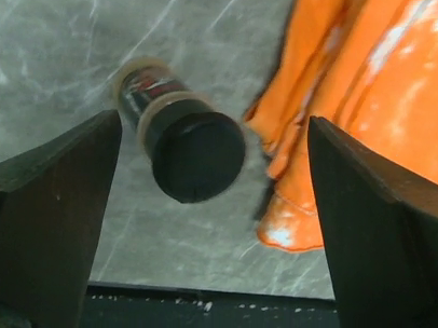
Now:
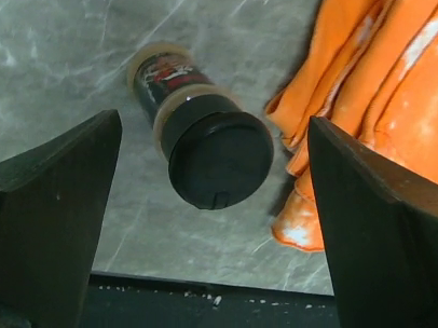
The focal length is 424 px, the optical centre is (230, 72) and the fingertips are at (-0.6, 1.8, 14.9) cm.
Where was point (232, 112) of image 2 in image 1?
[207, 112]
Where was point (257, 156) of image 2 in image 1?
[231, 151]
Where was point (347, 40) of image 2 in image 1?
[317, 49]
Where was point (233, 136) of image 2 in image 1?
[208, 133]
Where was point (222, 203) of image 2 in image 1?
[202, 196]
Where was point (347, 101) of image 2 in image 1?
[320, 106]
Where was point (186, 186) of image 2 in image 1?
[168, 182]
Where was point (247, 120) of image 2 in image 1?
[221, 119]
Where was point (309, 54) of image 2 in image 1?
[282, 63]
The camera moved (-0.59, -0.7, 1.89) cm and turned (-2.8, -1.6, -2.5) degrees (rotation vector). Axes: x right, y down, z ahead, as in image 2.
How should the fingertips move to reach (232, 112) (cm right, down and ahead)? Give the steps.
Same point in image 1: (207, 112)
Lens distortion: small
With the camera's turn undone = (207, 112) rotated by (2.8, 1.6, 2.5) degrees = (218, 90)
Disparity in y = 90 - 112 = -22 px
Pixels from centre = 90 - 72 = 18 px
Depth = (focal length · move down - pixels from centre · move ahead) / disparity = (424 · (-0.7) - 18 · 1.89) / (-22) = (-296.8 - 34.02) / (-22) = -330.82 / (-22) = 15.0 cm
Right of the camera = (x - centre x) · depth / focal length = (232 - 230) · 15.0 / 424 = 0.1 cm
Down from the camera = (y - centre y) · depth / focal length = (112 - 72) · 15.0 / 424 = 1.4 cm
From the fingertips = (right, down, depth) - fingertips = (0.1, 1.4, 15.0) - (-0.6, 1.8, 14.9) = (0.7, -0.4, 0.1) cm
Between the fingers? yes
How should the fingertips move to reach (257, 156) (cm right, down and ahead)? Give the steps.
Same point in image 1: (231, 151)
Lens distortion: small
With the camera's turn undone = (231, 151) rotated by (2.8, 1.6, 2.5) degrees = (240, 130)
Disparity in y = 130 - 156 = -26 px
Pixels from centre = 130 - 72 = 58 px
Depth = (focal length · move down - pixels from centre · move ahead) / disparity = (424 · (-0.7) - 58 · 1.89) / (-26) = (-296.8 - 109.62) / (-26) = -406.42 / (-26) = 15.6 cm
Right of the camera = (x - centre x) · depth / focal length = (257 - 230) · 15.6 / 424 = 1.0 cm
Down from the camera = (y - centre y) · depth / focal length = (156 - 72) · 15.6 / 424 = 3.1 cm
From the fingertips = (right, down, depth) - fingertips = (1.0, 3.1, 15.6) - (-0.6, 1.8, 14.9) = (1.6, 1.3, 0.7) cm
Between the fingers? maybe
